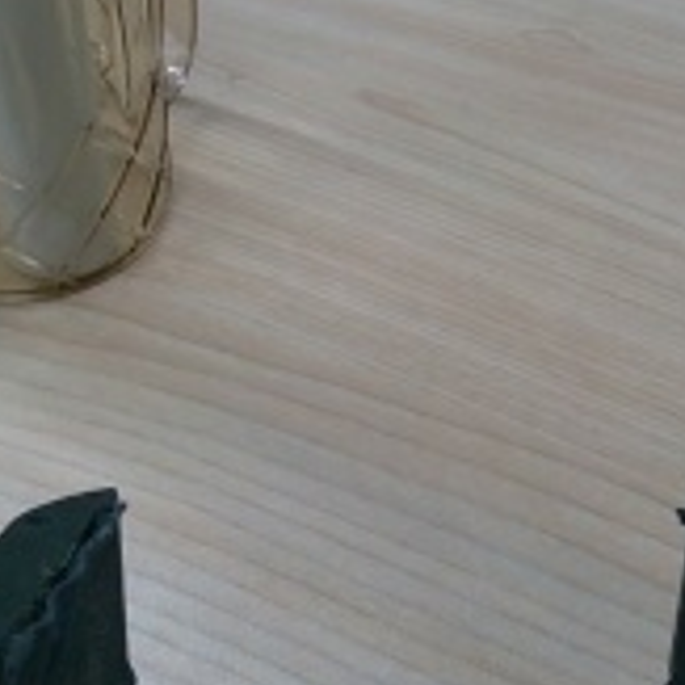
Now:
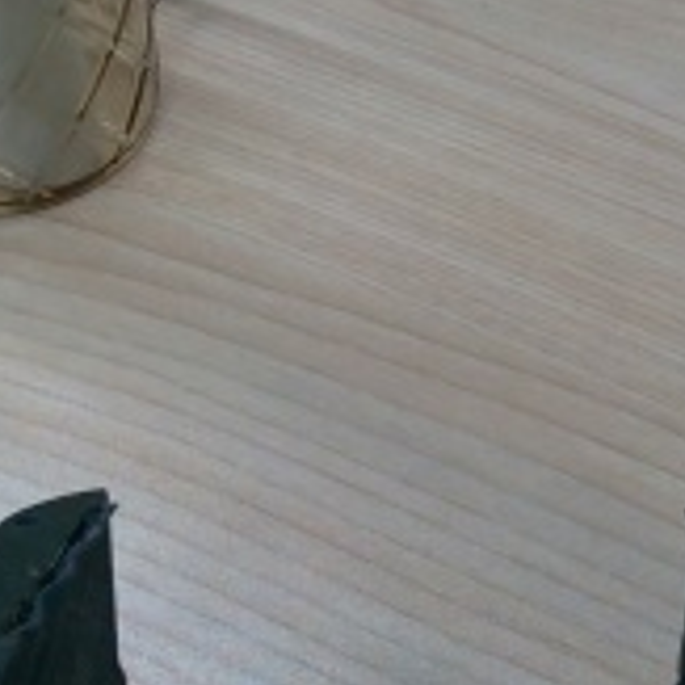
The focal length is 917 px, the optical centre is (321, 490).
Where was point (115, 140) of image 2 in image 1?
[132, 233]
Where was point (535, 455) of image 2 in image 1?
[520, 518]
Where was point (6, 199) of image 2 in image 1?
[33, 287]
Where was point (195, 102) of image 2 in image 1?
[203, 197]
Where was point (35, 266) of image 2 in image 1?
[61, 348]
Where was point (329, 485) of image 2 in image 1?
[333, 547]
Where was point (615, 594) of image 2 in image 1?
[594, 644]
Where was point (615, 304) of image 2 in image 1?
[589, 379]
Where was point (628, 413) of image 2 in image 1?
[603, 479]
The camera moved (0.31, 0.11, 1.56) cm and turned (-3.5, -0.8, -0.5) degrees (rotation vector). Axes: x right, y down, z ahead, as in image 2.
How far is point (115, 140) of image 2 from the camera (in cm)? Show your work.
Same point in image 1: (132, 233)
Lens distortion: small
With the camera's turn undone = (132, 233) rotated by (3.5, 0.8, 0.5) degrees = (144, 171)
Parallax in y = 171 − 140 = 31 px
Pixels from centre = 171 − 490 = -319 px
Depth = (focal length × move down − pixels from centre × move ahead) / parallax = (917 × 0.11 − (-319) × 1.56) / 31 = (100.87 − (-497.64)) / 31 = 598.51 / 31 = 19.3 cm
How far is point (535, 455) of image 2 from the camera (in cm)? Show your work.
Same point in image 1: (520, 518)
Lens distortion: small
With the camera's turn undone = (520, 518) rotated by (3.5, 0.8, 0.5) degrees = (533, 464)
Parallax in y = 464 − 455 = 9 px, too small to triangulate
Depth ≈ 15.9 cm
